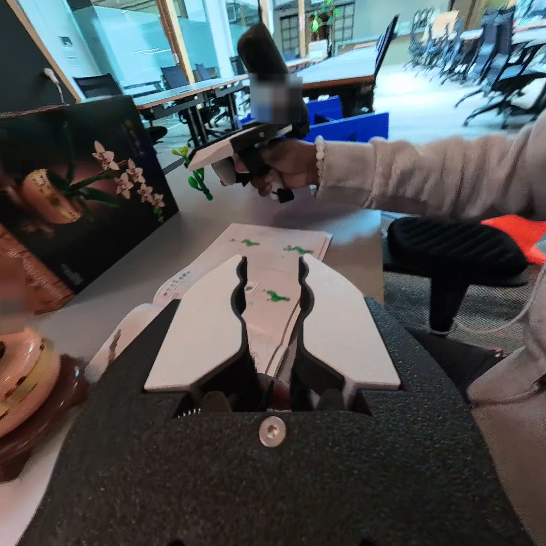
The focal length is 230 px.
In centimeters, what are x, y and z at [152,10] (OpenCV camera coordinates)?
(-202.5, -443.1, 386.1)

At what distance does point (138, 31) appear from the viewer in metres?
3.908

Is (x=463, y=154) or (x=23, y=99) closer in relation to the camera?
(x=463, y=154)

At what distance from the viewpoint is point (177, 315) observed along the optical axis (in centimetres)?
8.6

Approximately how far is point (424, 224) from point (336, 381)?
42.0 cm

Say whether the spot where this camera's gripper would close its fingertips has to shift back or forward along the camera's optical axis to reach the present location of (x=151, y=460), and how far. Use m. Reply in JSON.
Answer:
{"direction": "back", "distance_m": 0.098}

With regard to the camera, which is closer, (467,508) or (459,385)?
(467,508)

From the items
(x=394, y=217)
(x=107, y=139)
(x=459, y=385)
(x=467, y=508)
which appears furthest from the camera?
(x=394, y=217)

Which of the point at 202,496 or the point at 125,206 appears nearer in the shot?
the point at 202,496

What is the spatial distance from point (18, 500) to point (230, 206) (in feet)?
1.391

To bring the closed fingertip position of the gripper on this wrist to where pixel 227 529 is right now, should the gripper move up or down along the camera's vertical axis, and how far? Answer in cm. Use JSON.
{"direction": "down", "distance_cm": 5.1}

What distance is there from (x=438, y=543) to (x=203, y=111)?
4.043 metres

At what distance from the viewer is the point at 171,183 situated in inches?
23.26

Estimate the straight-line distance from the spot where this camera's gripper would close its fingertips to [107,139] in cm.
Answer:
33.5

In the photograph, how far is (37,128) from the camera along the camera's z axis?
0.814 ft

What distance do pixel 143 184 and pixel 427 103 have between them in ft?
16.684

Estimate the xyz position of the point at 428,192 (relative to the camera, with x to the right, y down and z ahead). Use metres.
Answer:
(0.203, -0.105, 0.299)

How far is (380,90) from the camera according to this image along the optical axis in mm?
4670

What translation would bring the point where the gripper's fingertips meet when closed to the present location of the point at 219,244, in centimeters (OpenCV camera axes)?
(-8.3, -3.5, 21.2)

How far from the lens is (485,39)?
282.3 centimetres

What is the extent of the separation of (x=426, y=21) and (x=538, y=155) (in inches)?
286.80

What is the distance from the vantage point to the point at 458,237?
363 mm

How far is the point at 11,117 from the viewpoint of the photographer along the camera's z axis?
230mm

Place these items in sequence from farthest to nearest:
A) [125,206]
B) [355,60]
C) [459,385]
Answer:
[355,60], [125,206], [459,385]

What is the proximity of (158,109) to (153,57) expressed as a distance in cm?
321.3

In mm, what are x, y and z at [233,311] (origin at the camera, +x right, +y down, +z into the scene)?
(-15, 14, 87)

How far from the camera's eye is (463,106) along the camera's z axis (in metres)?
3.359
